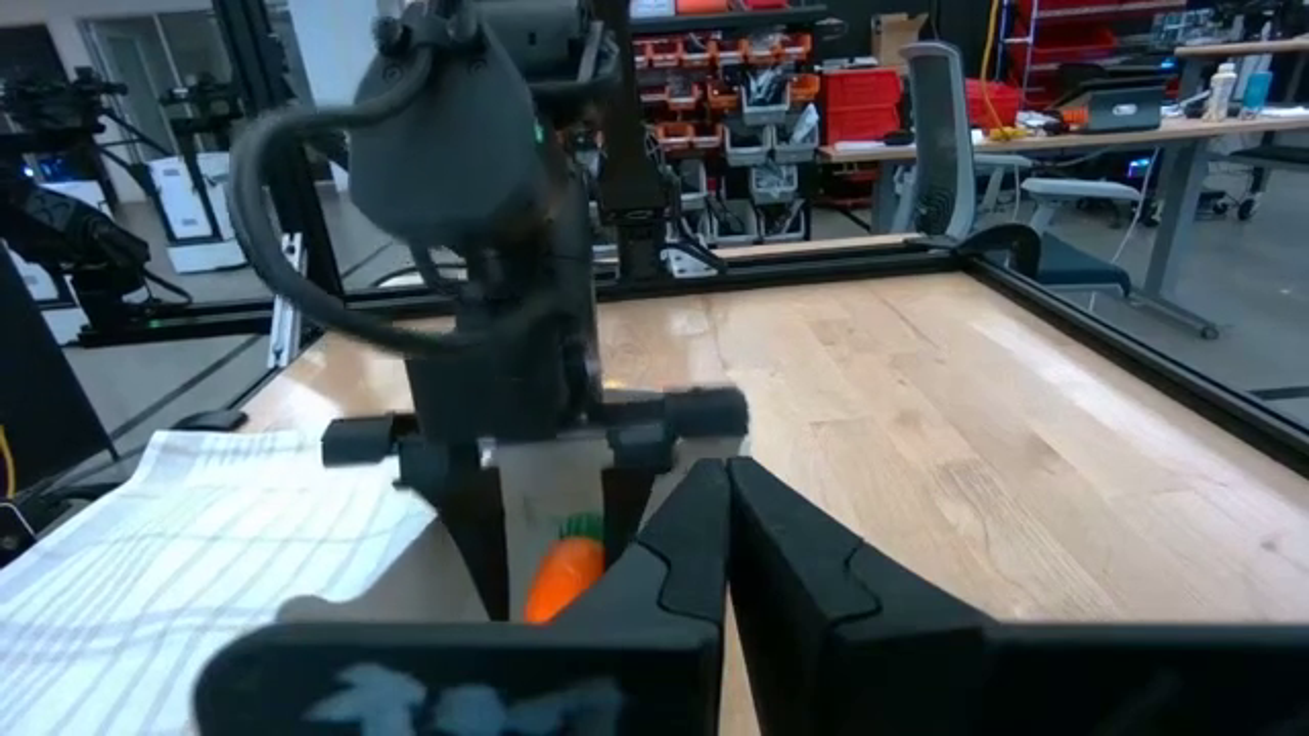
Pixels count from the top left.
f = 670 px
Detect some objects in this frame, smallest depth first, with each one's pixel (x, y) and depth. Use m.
1. white striped cloth: [109, 624], 0.307 m
2. wooden desk: [1019, 471], 0.392 m
3. gray office chair: [943, 195], 1.820 m
4. red storage bin: [659, 52], 2.027 m
5. red storage bin: [798, 46], 2.031 m
6. red storage bin: [723, 97], 2.089 m
7. wooden desk: [1172, 129], 2.102 m
8. red storage bin: [804, 88], 2.111 m
9. white bottle: [1224, 80], 2.201 m
10. red storage bin: [845, 88], 2.237 m
11. red storage bin: [1007, 101], 2.244 m
12. red storage bin: [870, 123], 2.300 m
13. red storage bin: [1054, 46], 3.556 m

